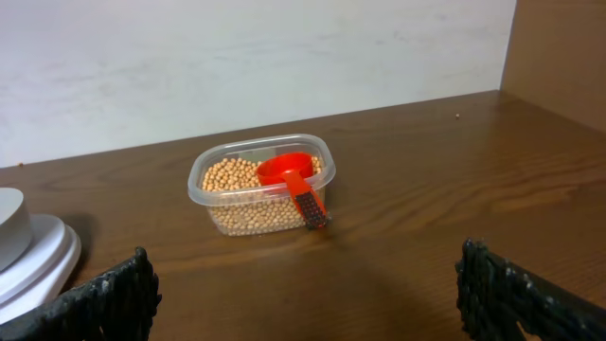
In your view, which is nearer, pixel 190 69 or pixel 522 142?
pixel 522 142

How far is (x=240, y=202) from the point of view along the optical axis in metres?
0.300

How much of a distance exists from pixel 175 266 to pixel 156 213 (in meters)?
0.111

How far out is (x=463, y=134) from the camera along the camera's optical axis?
50.1cm

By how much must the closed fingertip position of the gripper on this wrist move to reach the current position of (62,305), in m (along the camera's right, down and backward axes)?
(-0.053, -0.005, 0.027)

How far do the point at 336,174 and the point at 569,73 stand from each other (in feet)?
1.424

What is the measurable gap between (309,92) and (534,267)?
441mm

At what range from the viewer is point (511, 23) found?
0.593 meters

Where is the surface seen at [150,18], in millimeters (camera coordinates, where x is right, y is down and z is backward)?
(-241, -242, -490)

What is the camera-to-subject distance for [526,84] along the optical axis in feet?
1.922

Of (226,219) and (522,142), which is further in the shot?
(522,142)

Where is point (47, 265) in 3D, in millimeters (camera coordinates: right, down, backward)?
(-247, 95, -298)

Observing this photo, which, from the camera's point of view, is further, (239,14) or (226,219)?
(239,14)

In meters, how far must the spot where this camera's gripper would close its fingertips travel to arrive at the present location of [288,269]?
0.219

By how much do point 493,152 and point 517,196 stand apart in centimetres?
10.8

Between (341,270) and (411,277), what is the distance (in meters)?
0.064

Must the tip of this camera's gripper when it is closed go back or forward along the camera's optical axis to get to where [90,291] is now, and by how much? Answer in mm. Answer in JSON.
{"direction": "back", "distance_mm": 21}

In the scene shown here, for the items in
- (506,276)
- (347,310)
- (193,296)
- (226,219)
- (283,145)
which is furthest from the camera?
(283,145)

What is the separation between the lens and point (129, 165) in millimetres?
531

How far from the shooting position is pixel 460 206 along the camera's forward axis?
1.165 ft

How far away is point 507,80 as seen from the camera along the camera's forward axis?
63.2 centimetres

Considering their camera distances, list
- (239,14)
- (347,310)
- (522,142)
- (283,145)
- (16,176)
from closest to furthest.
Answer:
(347,310)
(283,145)
(522,142)
(239,14)
(16,176)

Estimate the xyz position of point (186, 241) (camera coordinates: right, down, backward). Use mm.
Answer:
(-132, 84, -355)

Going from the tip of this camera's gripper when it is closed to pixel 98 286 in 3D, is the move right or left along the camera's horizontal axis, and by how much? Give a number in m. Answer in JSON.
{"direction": "left", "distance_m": 0.050}

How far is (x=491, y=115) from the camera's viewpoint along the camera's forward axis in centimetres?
55.2

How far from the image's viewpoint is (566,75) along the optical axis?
20.11 inches

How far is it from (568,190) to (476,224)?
0.135 meters
